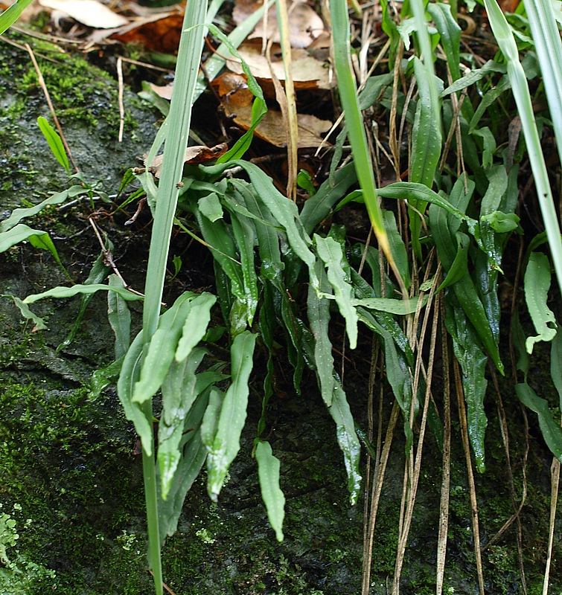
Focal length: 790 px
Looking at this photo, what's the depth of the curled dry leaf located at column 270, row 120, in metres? 0.494 metres.
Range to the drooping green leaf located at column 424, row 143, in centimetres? 41.7 centimetres.
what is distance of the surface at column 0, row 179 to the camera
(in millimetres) 466 millimetres.
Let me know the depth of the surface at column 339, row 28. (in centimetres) 33.8 centimetres.
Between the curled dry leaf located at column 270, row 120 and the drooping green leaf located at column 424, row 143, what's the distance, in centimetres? 11.6 centimetres.
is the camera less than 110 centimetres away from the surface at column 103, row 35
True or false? True.
